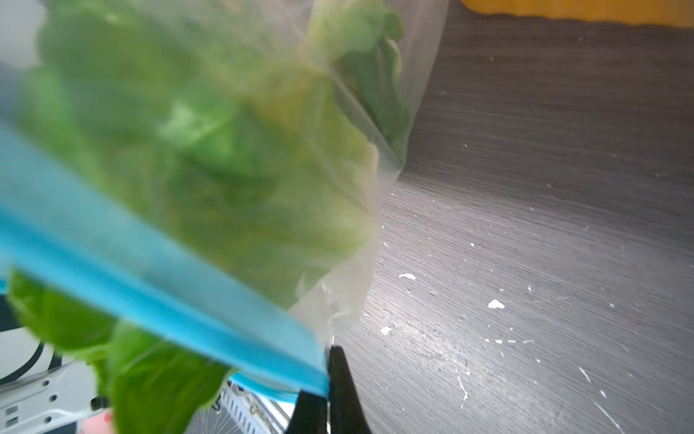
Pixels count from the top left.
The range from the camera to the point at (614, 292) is 0.168 m.
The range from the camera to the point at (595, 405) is 0.172 m.
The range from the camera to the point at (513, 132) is 0.200 m.
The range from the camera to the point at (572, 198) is 0.180 m.
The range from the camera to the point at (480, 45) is 0.212 m.
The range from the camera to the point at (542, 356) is 0.189 m.
